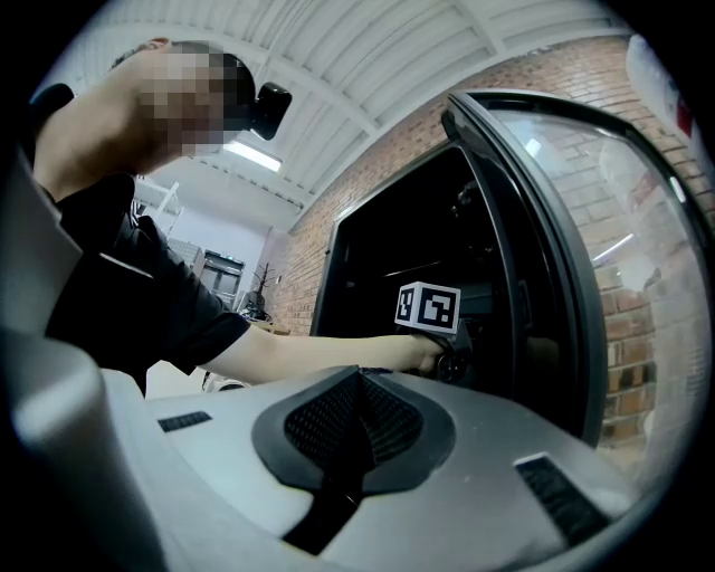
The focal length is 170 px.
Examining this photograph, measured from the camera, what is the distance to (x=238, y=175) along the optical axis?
6.735ft

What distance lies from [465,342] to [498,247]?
0.480ft

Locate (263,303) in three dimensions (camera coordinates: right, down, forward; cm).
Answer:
(-160.2, 34.1, 257.1)

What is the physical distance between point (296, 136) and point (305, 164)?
1.338 feet

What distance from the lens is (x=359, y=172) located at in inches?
51.94

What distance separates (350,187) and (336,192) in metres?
0.27

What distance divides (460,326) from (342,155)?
2.24m

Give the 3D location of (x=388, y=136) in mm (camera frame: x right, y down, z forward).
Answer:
(240, -1212, 1125)

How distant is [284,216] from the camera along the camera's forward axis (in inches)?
103.08

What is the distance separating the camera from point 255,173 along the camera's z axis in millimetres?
2028

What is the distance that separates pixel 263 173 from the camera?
204.4 centimetres

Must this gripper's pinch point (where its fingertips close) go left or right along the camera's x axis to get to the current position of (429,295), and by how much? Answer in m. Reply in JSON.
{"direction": "right", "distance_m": 0.104}

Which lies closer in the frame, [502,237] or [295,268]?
[502,237]

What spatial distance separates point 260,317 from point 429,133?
8.426 ft

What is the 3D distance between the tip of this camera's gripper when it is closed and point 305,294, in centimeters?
139.3

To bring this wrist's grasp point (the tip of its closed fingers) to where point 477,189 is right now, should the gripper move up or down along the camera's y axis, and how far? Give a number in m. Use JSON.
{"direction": "up", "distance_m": 0.179}

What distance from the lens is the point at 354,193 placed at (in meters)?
1.24

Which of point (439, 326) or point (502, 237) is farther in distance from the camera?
point (439, 326)

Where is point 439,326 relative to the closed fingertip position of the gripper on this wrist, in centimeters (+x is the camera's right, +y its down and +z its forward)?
(11.5, 0.6, 10.3)

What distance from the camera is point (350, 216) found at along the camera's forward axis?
1.265 ft

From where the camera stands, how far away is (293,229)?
8.641ft

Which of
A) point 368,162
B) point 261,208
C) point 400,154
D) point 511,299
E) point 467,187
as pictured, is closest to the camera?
point 511,299

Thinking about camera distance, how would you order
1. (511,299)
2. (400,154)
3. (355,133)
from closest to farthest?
(511,299), (400,154), (355,133)

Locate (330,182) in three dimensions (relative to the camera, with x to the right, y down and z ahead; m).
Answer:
(-0.347, -1.199, 1.821)

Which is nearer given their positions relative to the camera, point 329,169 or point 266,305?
point 329,169

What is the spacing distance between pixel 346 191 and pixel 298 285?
0.99 m

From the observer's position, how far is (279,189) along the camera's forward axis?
2.30 m
